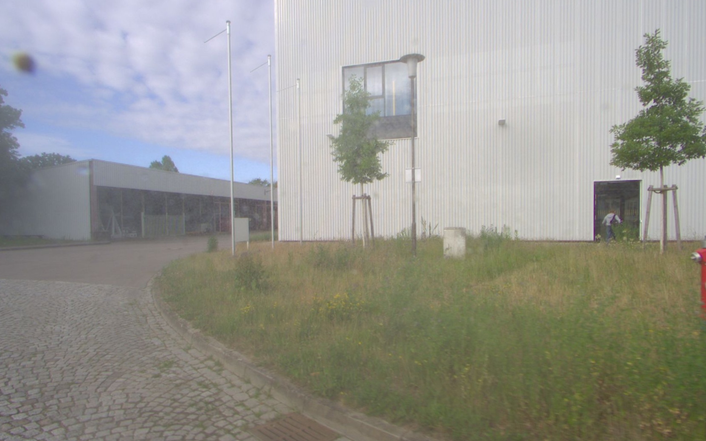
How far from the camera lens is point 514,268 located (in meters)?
10.5

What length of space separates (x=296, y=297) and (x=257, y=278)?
2.93 ft

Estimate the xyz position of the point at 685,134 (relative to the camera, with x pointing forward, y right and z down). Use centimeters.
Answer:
(1126, 870, -216)

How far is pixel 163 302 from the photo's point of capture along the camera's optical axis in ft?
23.7

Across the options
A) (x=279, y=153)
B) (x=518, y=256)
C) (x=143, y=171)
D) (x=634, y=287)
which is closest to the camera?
(x=634, y=287)

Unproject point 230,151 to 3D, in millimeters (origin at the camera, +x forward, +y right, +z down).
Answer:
(14675, -4339, -2343)

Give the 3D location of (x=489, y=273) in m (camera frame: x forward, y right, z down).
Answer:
(9.63, 3.11, 1.18)

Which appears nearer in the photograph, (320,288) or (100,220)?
(320,288)

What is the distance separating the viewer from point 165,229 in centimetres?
3635

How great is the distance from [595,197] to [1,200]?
40.2 m

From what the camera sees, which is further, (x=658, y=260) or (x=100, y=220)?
(x=100, y=220)

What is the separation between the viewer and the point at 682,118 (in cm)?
1180

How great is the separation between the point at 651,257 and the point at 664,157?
10.9ft

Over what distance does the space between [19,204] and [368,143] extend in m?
30.9

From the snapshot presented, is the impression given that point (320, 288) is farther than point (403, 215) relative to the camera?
No

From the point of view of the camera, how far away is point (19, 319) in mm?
6274

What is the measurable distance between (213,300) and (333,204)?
17.5 metres

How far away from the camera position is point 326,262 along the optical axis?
10.5 m

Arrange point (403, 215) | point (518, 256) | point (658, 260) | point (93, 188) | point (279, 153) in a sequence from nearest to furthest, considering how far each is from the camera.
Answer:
point (658, 260) < point (518, 256) < point (403, 215) < point (279, 153) < point (93, 188)

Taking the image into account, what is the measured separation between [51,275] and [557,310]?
12.2 metres

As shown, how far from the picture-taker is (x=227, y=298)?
7.24 meters

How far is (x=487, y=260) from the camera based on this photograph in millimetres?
10176

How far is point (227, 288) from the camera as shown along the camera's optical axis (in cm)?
842
